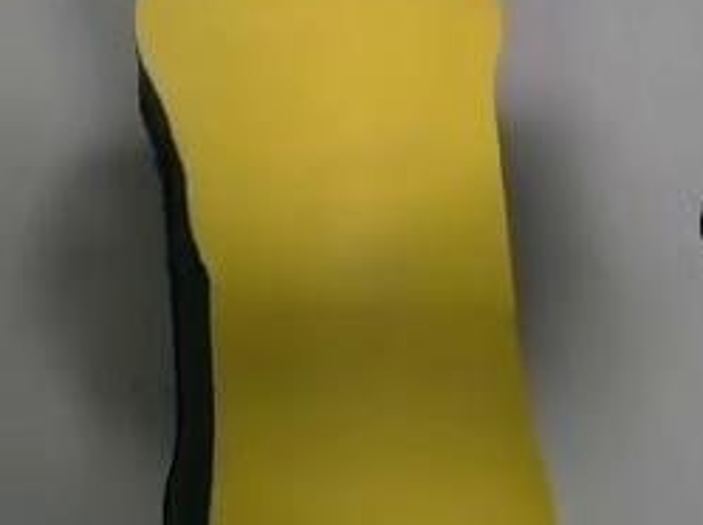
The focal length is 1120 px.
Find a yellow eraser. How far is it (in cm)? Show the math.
Pixel: (359, 484)
Opposite edges: (176, 304), (508, 272)
Size in the image = √((508 − 176)² + (304 − 272)²) = 334 px
Actual size ≈ 3.3 cm
Distance = focal length × actual size ÷ size in the image = 1120 × 3.3 ÷ 334 = 11.1 cm
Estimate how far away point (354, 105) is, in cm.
11.3
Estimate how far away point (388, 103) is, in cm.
11.4
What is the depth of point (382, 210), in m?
0.110
